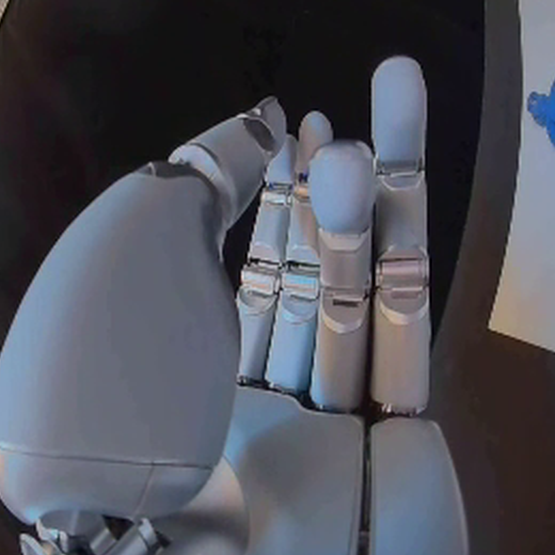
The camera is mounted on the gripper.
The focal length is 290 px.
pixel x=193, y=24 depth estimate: 56 cm.
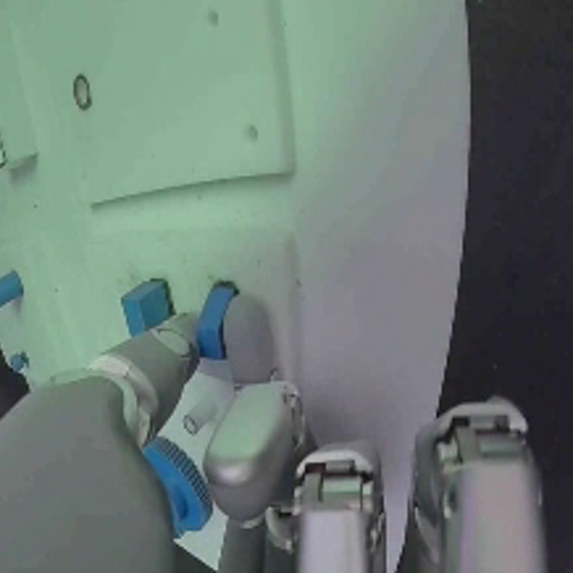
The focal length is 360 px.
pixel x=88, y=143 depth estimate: 14 cm.
